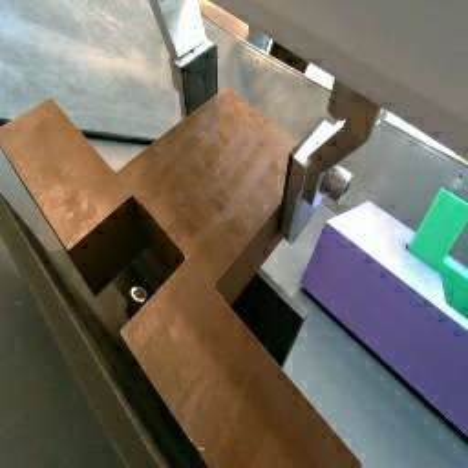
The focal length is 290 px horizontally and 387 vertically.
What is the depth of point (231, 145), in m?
0.138
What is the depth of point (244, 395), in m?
0.086
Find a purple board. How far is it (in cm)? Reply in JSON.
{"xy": [361, 271], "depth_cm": 22.7}
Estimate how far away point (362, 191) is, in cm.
49.8
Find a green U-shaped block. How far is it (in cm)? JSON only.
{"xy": [446, 216], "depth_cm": 27.3}
